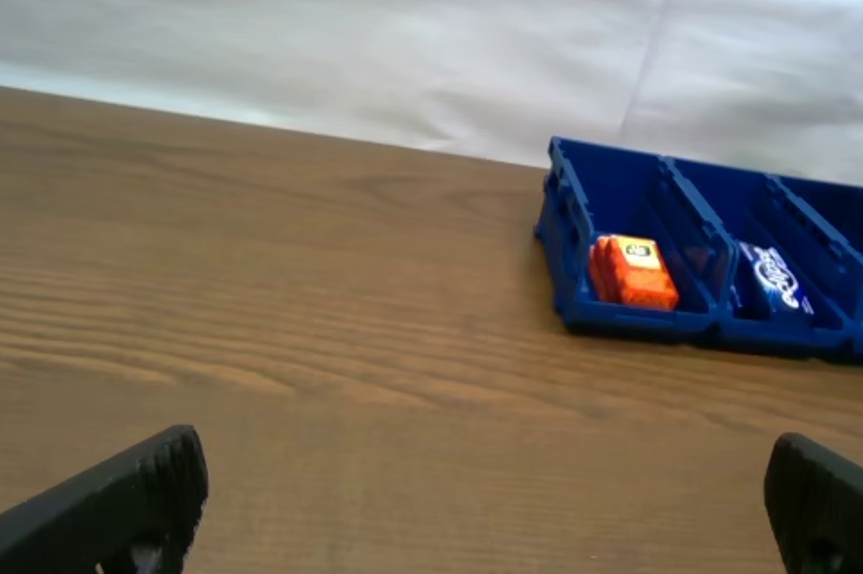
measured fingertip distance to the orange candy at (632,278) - 311 mm
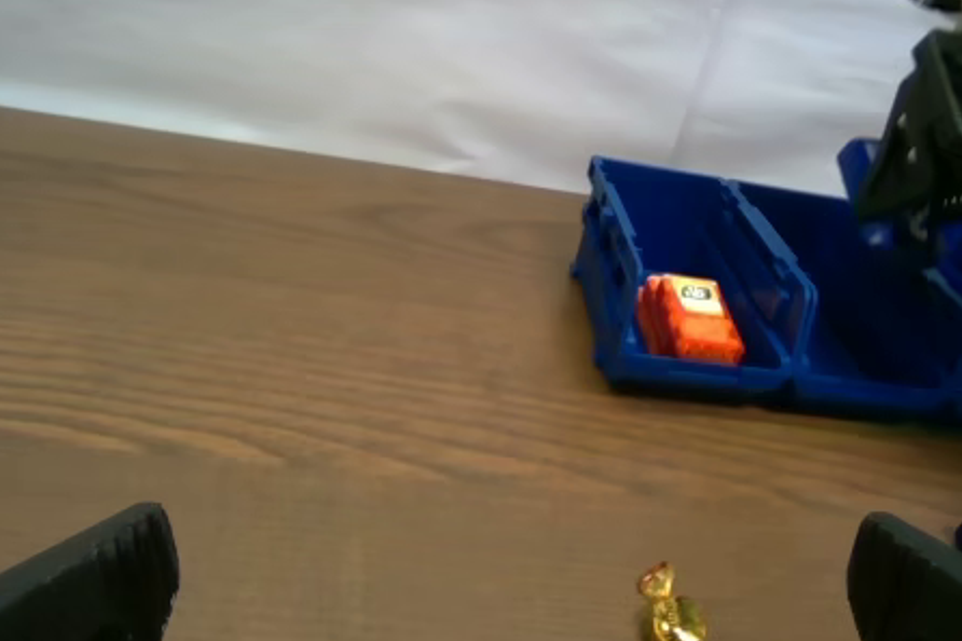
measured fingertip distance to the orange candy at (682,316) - 316 mm
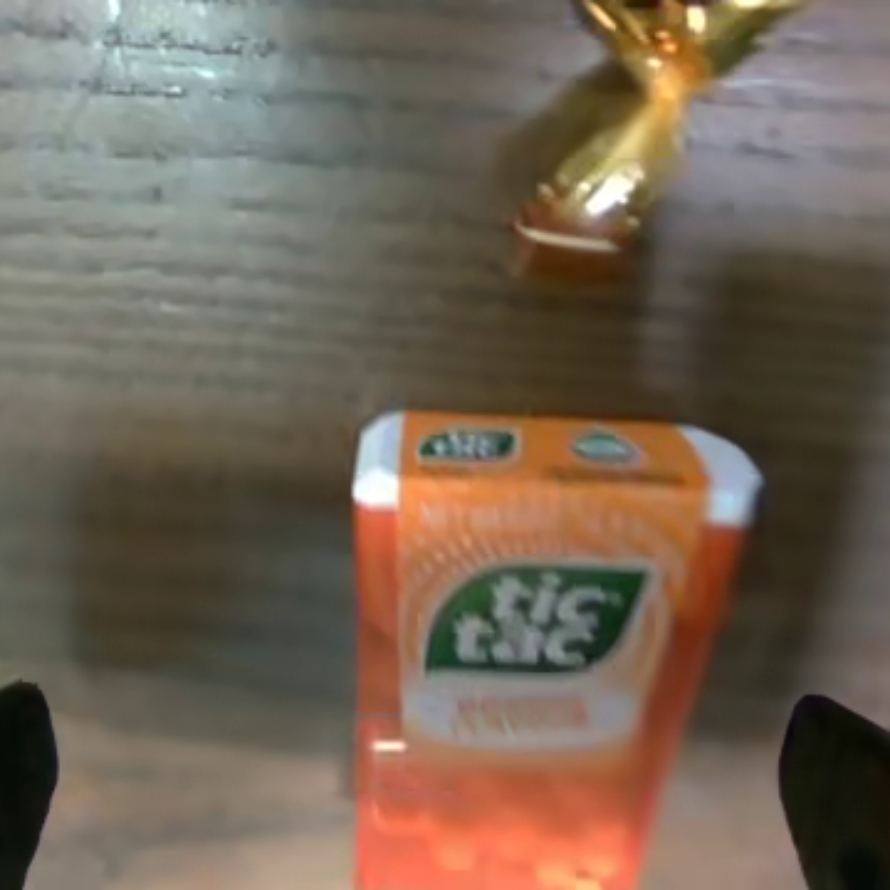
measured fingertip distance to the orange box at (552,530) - 36 mm
